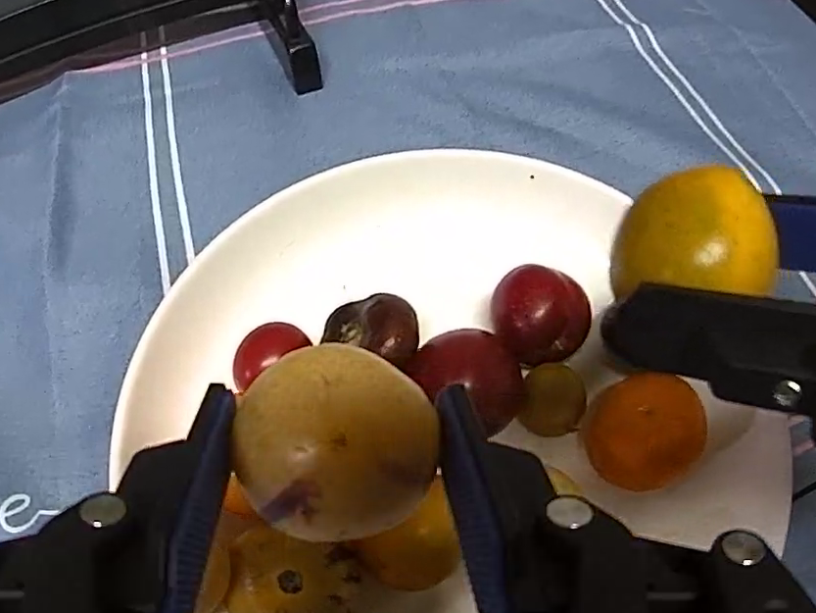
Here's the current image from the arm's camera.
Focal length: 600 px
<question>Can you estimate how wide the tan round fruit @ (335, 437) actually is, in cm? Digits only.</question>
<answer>3.8</answer>
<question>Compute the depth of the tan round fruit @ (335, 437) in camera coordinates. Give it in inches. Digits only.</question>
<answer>4.0</answer>
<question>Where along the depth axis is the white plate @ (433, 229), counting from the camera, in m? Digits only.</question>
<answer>0.261</answer>
